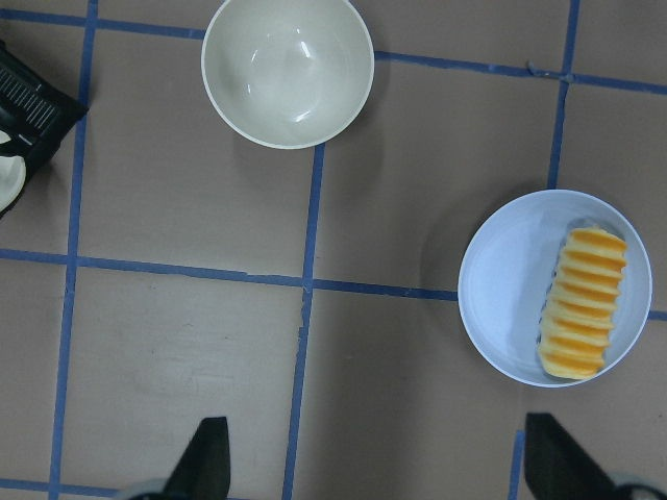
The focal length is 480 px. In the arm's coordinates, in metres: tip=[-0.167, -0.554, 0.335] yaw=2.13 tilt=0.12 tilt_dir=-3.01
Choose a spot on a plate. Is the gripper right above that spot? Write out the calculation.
Plate: pixel (508, 266)
Going straight down, the gripper lands at: (335, 306)
Offset right in the image ~ 0.180 m
Offset up in the image ~ 0.038 m
Image right, in the arm's axes = (cos(yaw), sin(yaw)) = (cos(2.13), sin(2.13)) = (-0.531, 0.848)
Image up, in the arm's axes = (-sin(yaw), cos(yaw)) = (-0.848, -0.531)
Move = offset right * image right + offset up * image up = 0.180 * (-0.531, 0.848) + 0.038 * (-0.848, -0.531) = (-0.128, 0.132) m
Goal = tip + move = (-0.167, -0.554) + (-0.128, 0.132) = (-0.295, -0.422) m
Length of the move = sqrt((-0.128)**2 + 0.132**2) = 0.184 m
Lined up (within 0.02 m)? 0.184 >= 0.02, so no
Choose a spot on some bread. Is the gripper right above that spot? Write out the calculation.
Bread: pixel (575, 323)
Going straight down, the gripper lands at: (335, 306)
Offset right in the image ~ 0.229 m
Offset up in the image ~ -0.016 m
Image right, in the arm's axes = (cos(yaw), sin(yaw)) = (cos(2.13), sin(2.13)) = (-0.531, 0.848)
Image up, in the arm's axes = (-sin(yaw), cos(yaw)) = (-0.848, -0.531)
Move = offset right * image right + offset up * image up = 0.229 * (-0.531, 0.848) + (-0.016) * (-0.848, -0.531) = (-0.108, 0.203) m
Goal = tip + move = (-0.167, -0.554) + (-0.108, 0.203) = (-0.275, -0.351) m
Length of the move = sqrt((-0.108)**2 + 0.203**2) = 0.230 m
Lined up (within 0.02 m)? 0.230 >= 0.02, so no
